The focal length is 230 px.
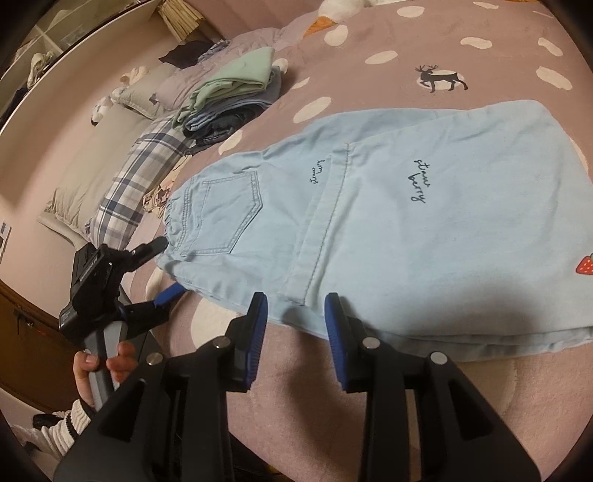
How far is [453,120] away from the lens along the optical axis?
0.13 metres

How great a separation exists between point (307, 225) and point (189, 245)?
165mm

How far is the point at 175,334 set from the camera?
0.21 meters

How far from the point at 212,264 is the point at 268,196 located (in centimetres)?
8.5

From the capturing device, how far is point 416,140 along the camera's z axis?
14.9cm

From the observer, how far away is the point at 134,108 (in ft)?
2.81

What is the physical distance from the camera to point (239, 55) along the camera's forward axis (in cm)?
76.2

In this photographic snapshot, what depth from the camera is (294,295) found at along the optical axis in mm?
141

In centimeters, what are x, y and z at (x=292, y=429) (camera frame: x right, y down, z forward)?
(-0.3, 11.3, 10.2)

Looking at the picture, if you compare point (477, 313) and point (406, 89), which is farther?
point (406, 89)

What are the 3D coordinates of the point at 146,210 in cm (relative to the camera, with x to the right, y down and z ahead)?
(-44.4, -9.6, 55.8)

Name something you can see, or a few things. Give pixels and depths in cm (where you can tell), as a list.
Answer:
- pink spotted bedspread [389, 45]
- plaid pillow [148, 174]: 58.8 cm

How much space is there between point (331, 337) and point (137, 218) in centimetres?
71.4

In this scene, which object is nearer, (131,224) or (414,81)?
(414,81)

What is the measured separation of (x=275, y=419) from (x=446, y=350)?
0.11 meters

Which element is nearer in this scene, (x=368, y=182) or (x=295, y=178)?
(x=368, y=182)

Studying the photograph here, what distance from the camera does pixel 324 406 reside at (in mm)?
103

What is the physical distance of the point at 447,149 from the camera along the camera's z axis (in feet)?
0.43
